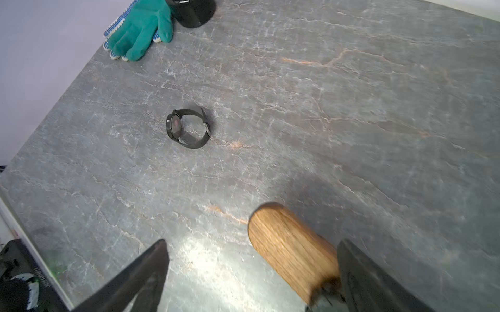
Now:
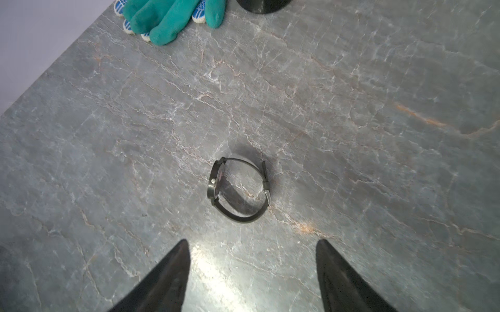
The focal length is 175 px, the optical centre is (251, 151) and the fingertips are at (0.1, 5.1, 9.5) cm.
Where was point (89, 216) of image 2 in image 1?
[98, 177]
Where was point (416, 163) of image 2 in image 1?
[298, 89]
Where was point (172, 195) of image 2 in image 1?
[150, 148]
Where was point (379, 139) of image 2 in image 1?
[274, 80]
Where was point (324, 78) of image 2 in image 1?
[238, 54]
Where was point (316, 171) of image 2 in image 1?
[239, 109]
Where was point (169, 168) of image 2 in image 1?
[147, 133]
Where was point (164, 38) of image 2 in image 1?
[136, 55]
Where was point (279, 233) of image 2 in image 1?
[219, 152]
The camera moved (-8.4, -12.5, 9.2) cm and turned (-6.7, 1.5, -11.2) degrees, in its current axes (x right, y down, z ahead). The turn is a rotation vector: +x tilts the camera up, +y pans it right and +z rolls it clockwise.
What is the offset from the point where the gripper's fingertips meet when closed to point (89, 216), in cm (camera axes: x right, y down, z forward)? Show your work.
Match in image 1: (98, 177)
Lens distortion: small
Without the rotation = (98, 177) rotated by (6.7, -1.5, 11.2) degrees = (90, 126)
Disparity in y = 126 - 216 = -90 px
Pixels from centre = 126 - 151 = -25 px
Depth = (focal length × move down - pixels from centre × move ahead) / disparity = (175 × (-12.5) - (-25) × 9.2) / (-90) = (-2187.5 - (-230)) / (-90) = -1957.5 / (-90) = 21.8 cm
Right of the camera ≈ -20.2 cm
Down from the camera ≈ 7.6 cm
Offset = (right, down, depth) - fingertips = (-20.2, 7.6, 21.8) - (0.1, 5.1, 9.5) = (-20.3, 2.5, 12.3) cm
Would the fingertips close on that exact spot? no
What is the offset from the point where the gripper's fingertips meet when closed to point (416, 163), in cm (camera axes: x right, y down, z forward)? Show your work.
Match in image 1: (298, 89)
Lens distortion: small
Without the rotation = (298, 89) rotated by (6.7, -1.5, 11.2) degrees = (309, 76)
Disparity in x = 309 - 416 = -107 px
Pixels from centre = 309 - 251 = 58 px
Depth = (focal length × move right - pixels from centre × move ahead) / disparity = (175 × (-8.4) - 58 × 9.2) / (-107) = (-1470 - 533.6) / (-107) = -2003.6 / (-107) = 18.7 cm
Right of the camera = (x - centre x) × depth / focal length = (416 - 251) × 18.7 / 175 = 17.6 cm
Down from the camera = (y - centre y) × depth / focal length = (163 - 151) × 18.7 / 175 = 1.3 cm
Offset = (right, down, depth) - fingertips = (17.6, 1.3, 18.7) - (0.1, 5.1, 9.5) = (17.5, -3.8, 9.2) cm
Would the fingertips close on that exact spot? no
